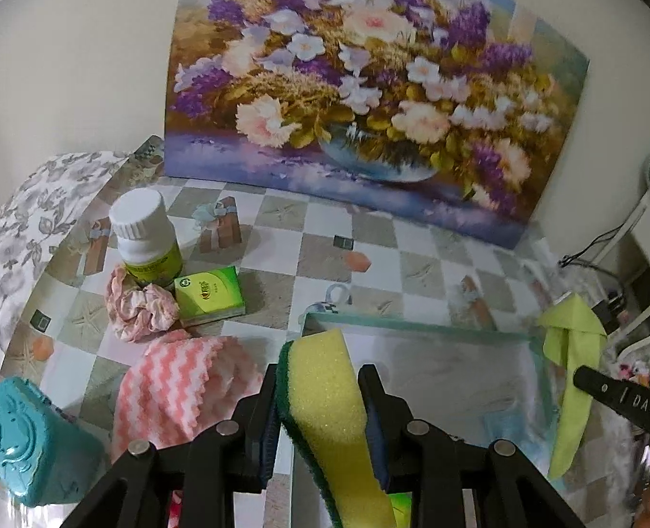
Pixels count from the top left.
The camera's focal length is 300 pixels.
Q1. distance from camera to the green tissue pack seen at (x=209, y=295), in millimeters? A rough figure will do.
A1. 252

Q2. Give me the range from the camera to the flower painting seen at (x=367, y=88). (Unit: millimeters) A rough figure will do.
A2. 319

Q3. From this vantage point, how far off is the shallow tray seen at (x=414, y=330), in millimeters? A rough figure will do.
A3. 272

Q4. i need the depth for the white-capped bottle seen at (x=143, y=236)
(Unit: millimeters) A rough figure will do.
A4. 205

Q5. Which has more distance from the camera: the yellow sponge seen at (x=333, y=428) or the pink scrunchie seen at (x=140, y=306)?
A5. pink scrunchie

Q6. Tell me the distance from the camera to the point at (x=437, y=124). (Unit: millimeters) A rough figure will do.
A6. 339

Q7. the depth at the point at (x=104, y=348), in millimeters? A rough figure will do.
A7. 214

